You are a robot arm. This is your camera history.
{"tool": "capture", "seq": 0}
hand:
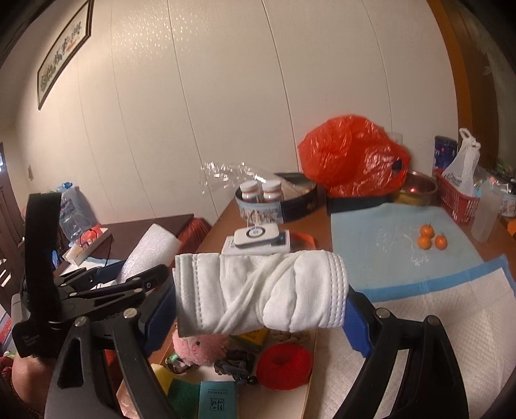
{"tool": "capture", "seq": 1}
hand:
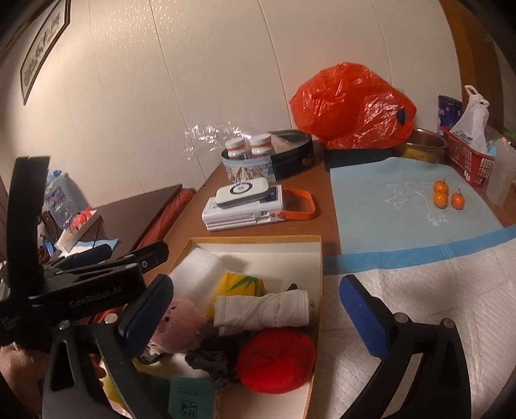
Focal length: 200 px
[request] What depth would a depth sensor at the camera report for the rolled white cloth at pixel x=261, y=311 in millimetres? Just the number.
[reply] 169
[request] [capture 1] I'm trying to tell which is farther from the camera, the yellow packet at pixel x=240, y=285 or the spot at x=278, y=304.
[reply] yellow packet at pixel x=240, y=285
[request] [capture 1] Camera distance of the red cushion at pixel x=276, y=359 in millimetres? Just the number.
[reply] 132
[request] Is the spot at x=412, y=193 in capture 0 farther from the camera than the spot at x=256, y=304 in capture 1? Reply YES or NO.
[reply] YES
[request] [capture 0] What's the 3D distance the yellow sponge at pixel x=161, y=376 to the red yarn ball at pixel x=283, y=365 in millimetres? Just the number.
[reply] 160
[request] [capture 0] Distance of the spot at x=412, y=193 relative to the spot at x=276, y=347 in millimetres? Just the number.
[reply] 497
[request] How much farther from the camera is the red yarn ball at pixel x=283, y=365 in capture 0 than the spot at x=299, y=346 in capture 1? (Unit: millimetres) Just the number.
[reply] 48
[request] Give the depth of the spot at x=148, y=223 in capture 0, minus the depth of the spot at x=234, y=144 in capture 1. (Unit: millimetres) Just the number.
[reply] 466
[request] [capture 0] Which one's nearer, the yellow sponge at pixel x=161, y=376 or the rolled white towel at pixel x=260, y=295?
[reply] rolled white towel
